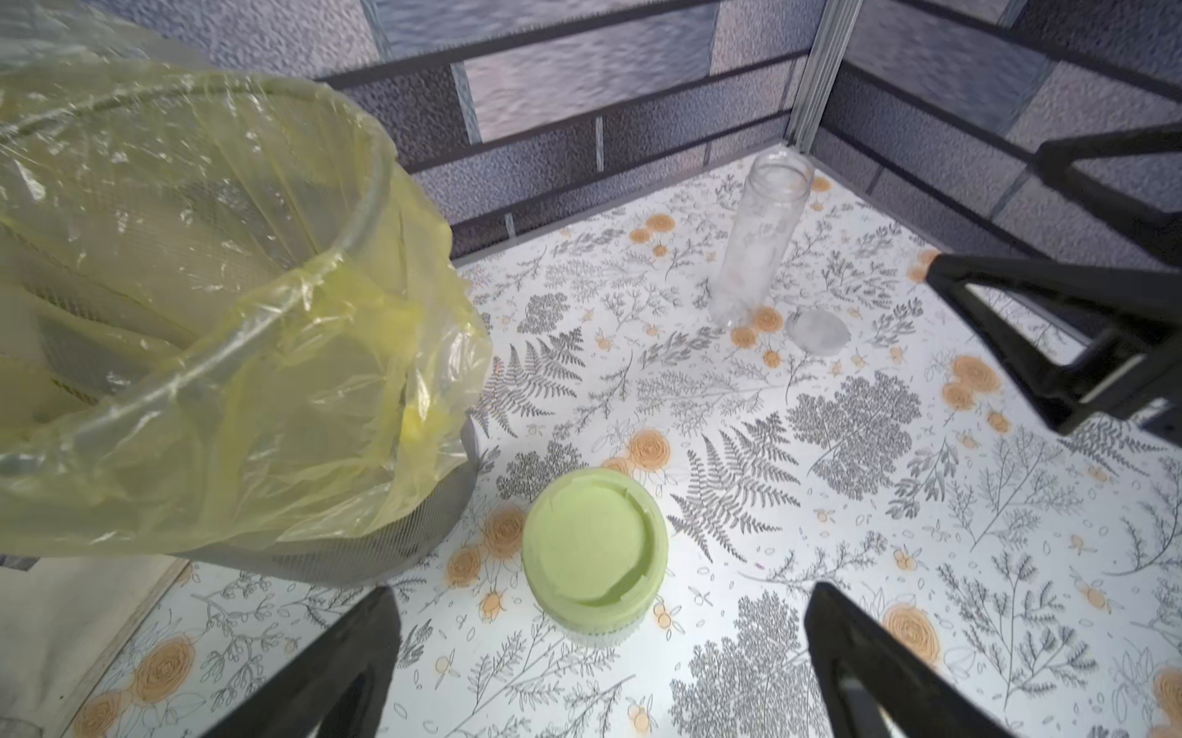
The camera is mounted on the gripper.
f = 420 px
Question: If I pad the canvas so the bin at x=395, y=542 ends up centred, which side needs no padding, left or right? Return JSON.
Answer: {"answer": "right"}

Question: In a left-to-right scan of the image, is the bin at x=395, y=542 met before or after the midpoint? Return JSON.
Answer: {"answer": "before"}

